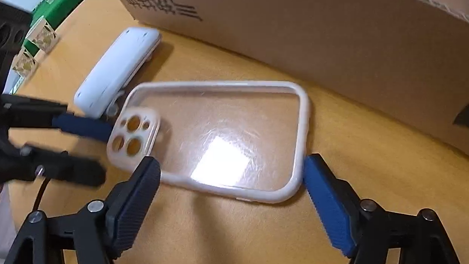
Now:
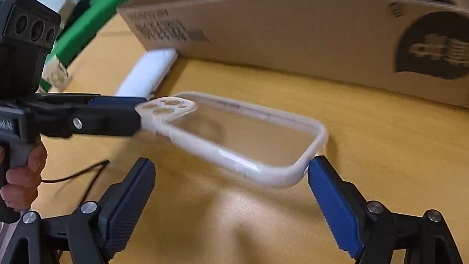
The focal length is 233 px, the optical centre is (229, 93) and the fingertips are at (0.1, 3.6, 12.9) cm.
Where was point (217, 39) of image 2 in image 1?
[212, 19]
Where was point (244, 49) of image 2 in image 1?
[247, 36]
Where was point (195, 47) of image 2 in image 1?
[186, 24]
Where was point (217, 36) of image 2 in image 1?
[213, 15]
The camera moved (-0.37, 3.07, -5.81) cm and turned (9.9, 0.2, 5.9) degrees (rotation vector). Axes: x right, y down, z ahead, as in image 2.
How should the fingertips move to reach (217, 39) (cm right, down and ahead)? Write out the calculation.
Match in image 1: (212, 19)
Lens distortion: small
With the camera's turn undone = (212, 19) rotated by (-9.9, -0.2, -5.9) degrees = (207, 63)
Disparity in y = 63 - 39 = 24 px
Pixels from centre = 63 - 93 = -30 px
Depth = (focal length * move down - pixels from centre * move ahead) / disparity = (233 * 3.07 - (-30) * (-5.81)) / 24 = (715.31 - 174.3) / 24 = 541.01 / 24 = 22.5 cm
Right of the camera = (x - centre x) * depth / focal length = (217 - 229) * 22.5 / 233 = -1.2 cm
Down from the camera = (y - centre y) * depth / focal length = (39 - 93) * 22.5 / 233 = -5.2 cm
From the fingertips = (right, down, depth) - fingertips = (-1.2, -5.2, 22.5) - (0.1, 3.6, 12.9) = (-1.3, -8.8, 9.6) cm
Between the fingers? no
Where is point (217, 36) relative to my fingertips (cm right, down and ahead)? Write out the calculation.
Match in image 1: (213, 15)
Lens distortion: small
With the camera's turn undone = (213, 15) rotated by (-9.9, -0.2, -5.9) degrees = (207, 60)
Disparity in y = 60 - 36 = 24 px
Pixels from centre = 60 - 93 = -33 px
Depth = (focal length * move down - pixels from centre * move ahead) / disparity = (233 * 3.07 - (-33) * (-5.81)) / 24 = (715.31 - 191.73) / 24 = 523.58 / 24 = 21.8 cm
Right of the camera = (x - centre x) * depth / focal length = (217 - 229) * 21.8 / 233 = -1.1 cm
Down from the camera = (y - centre y) * depth / focal length = (36 - 93) * 21.8 / 233 = -5.3 cm
From the fingertips = (right, down, depth) - fingertips = (-1.1, -5.3, 21.8) - (0.1, 3.6, 12.9) = (-1.2, -8.9, 8.9) cm
Between the fingers? no
